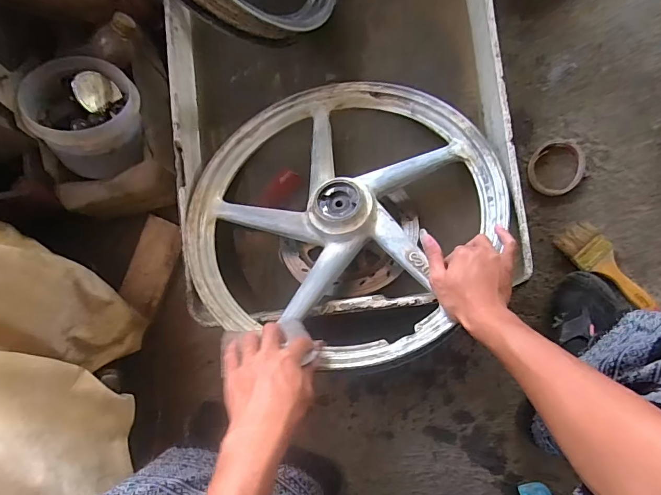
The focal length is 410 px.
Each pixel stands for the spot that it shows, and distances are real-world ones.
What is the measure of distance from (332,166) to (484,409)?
44.7 cm

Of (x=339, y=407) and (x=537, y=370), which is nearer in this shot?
(x=537, y=370)

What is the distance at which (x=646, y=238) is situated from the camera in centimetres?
61.3

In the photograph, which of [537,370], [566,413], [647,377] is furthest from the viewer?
[647,377]

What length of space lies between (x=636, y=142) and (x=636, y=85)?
97 millimetres

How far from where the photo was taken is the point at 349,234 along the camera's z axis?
0.56 meters

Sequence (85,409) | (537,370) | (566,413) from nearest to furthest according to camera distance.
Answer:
(566,413), (537,370), (85,409)

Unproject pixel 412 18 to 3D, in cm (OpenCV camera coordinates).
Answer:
(14.9, -40.7, 77.2)

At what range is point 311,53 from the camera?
0.83 meters

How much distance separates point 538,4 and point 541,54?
0.256 feet

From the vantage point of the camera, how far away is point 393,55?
813mm

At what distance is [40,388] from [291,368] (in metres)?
0.33

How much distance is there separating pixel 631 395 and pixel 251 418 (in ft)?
1.01

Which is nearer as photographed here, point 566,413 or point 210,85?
point 566,413

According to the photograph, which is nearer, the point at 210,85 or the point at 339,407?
the point at 339,407

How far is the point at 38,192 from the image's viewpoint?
670 millimetres

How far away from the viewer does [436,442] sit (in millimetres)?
630

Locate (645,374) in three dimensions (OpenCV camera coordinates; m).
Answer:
(0.307, 0.124, 0.377)

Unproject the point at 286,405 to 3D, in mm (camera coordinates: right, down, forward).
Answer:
(-40, 149, 382)

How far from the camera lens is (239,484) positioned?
0.32 metres

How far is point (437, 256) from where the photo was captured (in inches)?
19.62

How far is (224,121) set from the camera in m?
0.85

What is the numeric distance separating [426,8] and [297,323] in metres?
0.60
